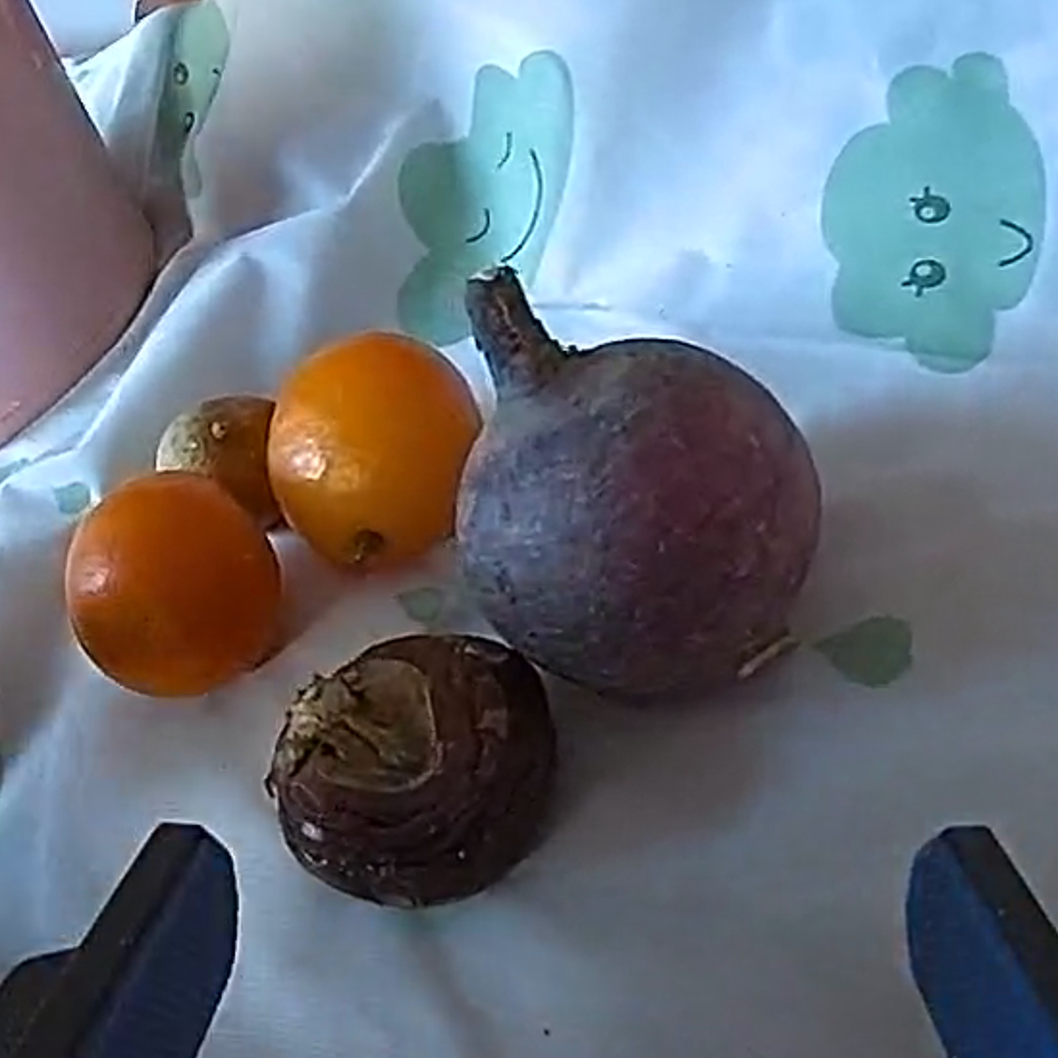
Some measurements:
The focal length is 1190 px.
To push the dark brown husked fruit at (x=411, y=764) toward the large purple fruit at (x=638, y=519), which side of the dark brown husked fruit at (x=411, y=764) does my hand go on, right or left, from the camera's view?
Left
Horizontally speaking, is the dark brown husked fruit at (x=411, y=764) between the large purple fruit at (x=638, y=519) and the right edge of the image?
No
Scanning this photo from bottom to top, which do you reach first, the dark brown husked fruit at (x=411, y=764) or the large purple fruit at (x=638, y=519)?
The dark brown husked fruit
